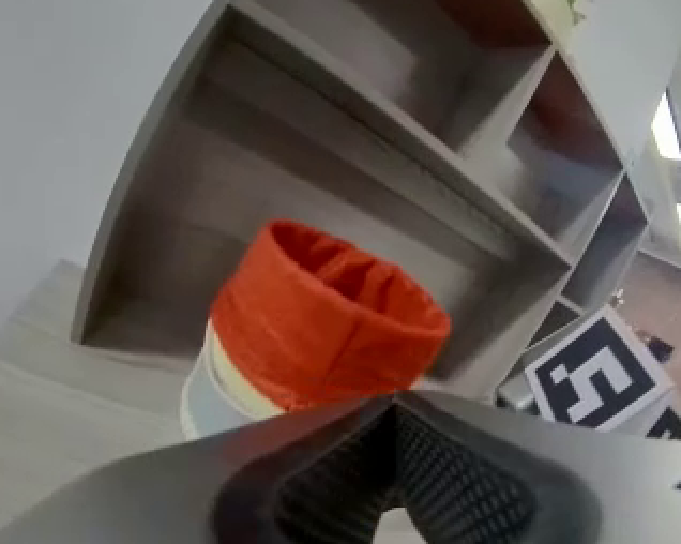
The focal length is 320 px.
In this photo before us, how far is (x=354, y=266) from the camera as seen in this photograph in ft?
1.139

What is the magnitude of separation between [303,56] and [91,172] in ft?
0.906

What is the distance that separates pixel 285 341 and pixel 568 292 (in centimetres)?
78.3

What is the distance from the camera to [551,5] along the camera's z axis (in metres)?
0.279

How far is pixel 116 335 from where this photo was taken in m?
0.312

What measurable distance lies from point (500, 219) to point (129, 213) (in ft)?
1.649

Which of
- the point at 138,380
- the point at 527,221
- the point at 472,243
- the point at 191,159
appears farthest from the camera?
the point at 472,243

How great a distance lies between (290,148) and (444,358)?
1.710 feet

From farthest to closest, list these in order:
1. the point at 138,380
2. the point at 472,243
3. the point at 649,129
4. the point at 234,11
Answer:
1. the point at 649,129
2. the point at 472,243
3. the point at 138,380
4. the point at 234,11

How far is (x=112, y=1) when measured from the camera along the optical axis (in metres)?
0.240

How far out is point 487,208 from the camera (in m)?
0.450

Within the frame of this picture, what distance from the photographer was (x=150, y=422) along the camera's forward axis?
0.818 ft

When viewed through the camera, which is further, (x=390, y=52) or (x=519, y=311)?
(x=519, y=311)

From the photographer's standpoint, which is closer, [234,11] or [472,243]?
[234,11]

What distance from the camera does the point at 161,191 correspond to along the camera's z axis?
0.345 m

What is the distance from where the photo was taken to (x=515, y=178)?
524 millimetres

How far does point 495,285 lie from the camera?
0.617 meters

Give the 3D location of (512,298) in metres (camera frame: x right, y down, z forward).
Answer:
(0.332, 0.057, 0.575)

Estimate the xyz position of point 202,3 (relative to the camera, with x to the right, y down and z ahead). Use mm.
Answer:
(-157, -285, 269)

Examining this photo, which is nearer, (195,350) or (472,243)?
(195,350)

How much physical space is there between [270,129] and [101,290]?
262 millimetres

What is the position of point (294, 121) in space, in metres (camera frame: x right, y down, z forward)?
(-0.057, -0.178, 0.357)

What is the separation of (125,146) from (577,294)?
927 millimetres
